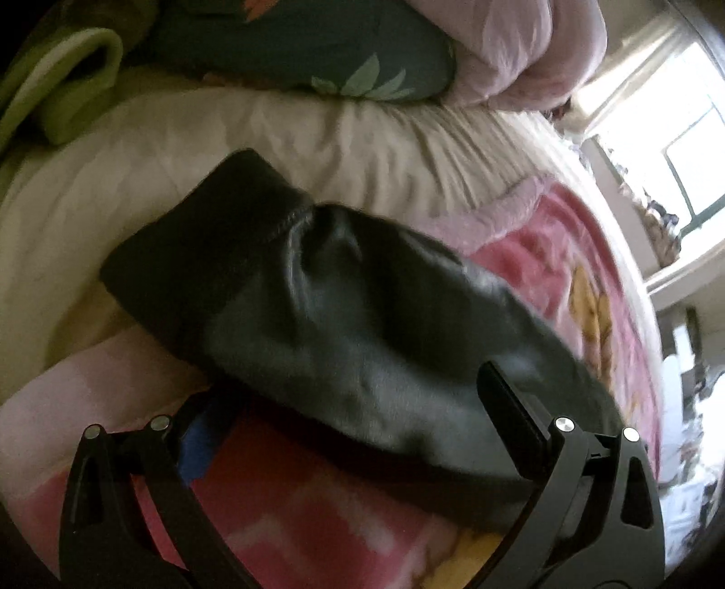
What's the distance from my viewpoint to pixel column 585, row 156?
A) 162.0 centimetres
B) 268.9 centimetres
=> A
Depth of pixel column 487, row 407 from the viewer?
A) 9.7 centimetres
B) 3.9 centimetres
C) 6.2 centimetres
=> A
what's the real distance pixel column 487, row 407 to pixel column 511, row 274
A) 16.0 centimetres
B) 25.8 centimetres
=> A
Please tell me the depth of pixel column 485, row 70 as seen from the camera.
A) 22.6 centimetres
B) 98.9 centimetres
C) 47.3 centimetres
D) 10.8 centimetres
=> A
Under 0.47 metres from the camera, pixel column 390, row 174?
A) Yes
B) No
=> A
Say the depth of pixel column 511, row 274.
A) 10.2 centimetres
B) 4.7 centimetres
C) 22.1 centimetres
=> C
